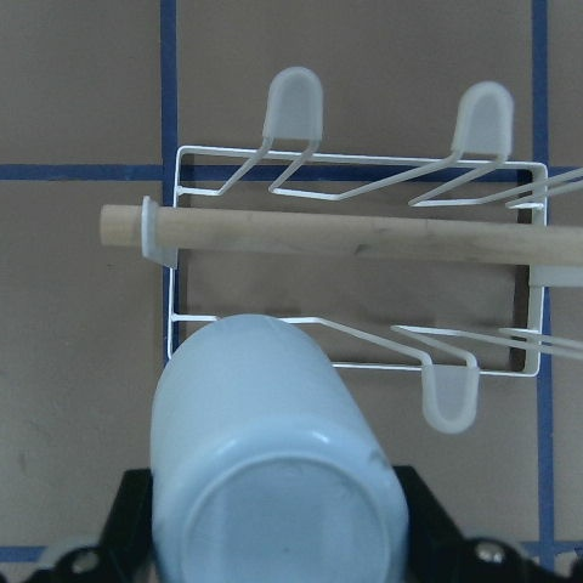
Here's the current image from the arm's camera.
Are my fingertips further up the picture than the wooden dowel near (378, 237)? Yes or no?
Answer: no
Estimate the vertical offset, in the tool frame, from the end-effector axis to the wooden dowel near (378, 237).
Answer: up 7.2 centimeters
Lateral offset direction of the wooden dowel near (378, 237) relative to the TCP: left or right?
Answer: right
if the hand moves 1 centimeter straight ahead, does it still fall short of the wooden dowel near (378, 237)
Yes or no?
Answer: yes
